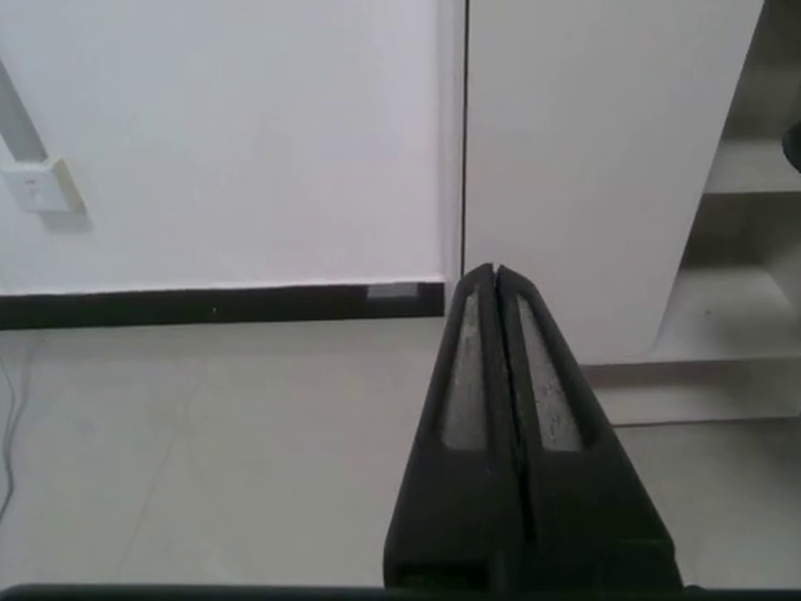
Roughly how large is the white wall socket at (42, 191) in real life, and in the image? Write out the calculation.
Actual span ~ 6.2 cm
Edge pixels: (42, 162), (42, 211)
Apparent span = 211 - 162 = 49 px
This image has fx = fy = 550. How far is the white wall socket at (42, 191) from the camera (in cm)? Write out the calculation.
Depth = focal length * actual span / apparent span = 550 * 6.2 / 49 = 69.6 cm
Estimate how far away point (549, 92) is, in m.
0.419
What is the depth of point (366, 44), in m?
0.607
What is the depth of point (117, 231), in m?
0.716
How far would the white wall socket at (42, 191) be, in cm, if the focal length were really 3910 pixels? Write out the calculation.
Depth = focal length * actual span / apparent span = 3910 * 6.2 / 49 = 494.7 cm
